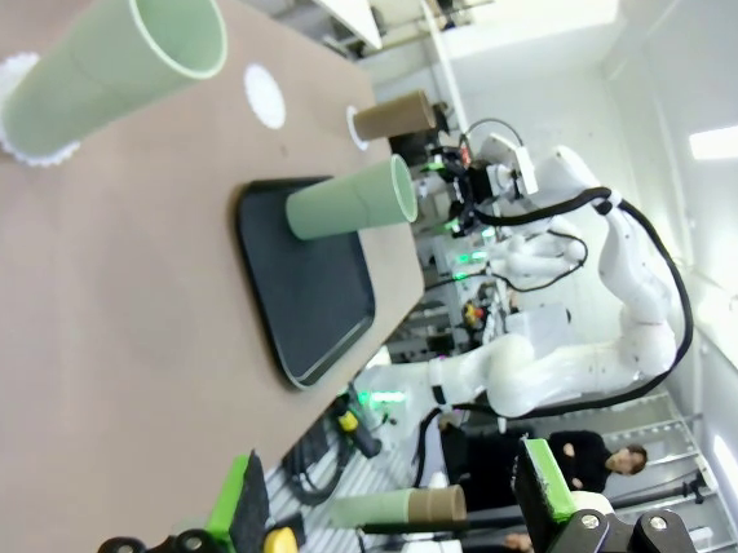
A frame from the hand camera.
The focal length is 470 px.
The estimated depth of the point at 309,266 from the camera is 0.65m.
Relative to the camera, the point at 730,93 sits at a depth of 2.35m.
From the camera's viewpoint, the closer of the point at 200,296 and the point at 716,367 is the point at 200,296.
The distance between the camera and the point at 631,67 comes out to 3.73m.
